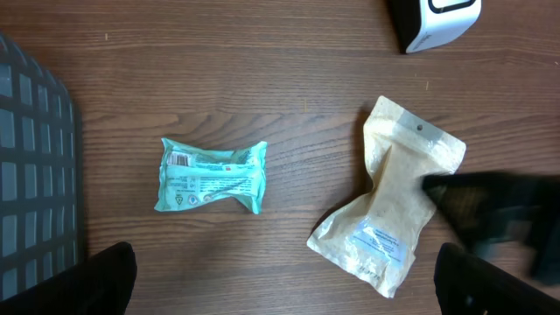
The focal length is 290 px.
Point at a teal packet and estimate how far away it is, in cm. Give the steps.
Location: (210, 175)
Endpoints: (159, 174), (265, 177)
Apparent span = √((265 - 159)² + (177 - 174)²) = 106 px
True span ≈ 12.3 cm
Depth = focal length · true span / apparent span = 290 · 12.3 / 106 = 33.7 cm
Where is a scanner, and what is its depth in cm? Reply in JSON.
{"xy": [437, 23], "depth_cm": 35.0}
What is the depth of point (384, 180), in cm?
35.1
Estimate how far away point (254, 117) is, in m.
0.365
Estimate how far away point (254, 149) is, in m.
0.334
